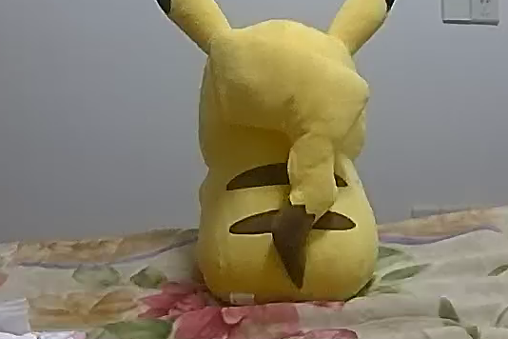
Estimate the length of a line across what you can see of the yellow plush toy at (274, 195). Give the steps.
True span ~ 35.6 cm
Edge pixels: (274, 20), (274, 300)
Span in the image = 300 - 20 = 280 px
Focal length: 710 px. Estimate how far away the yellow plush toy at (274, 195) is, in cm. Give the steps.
Depth = focal length * true span / span in the image = 710 * 35.6 / 280 = 90.3 cm
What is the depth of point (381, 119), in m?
1.902
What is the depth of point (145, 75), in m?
1.818
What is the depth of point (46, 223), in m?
1.901
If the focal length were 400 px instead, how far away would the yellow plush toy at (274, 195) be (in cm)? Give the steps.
Depth = focal length * true span / span in the image = 400 * 35.6 / 280 = 50.9 cm
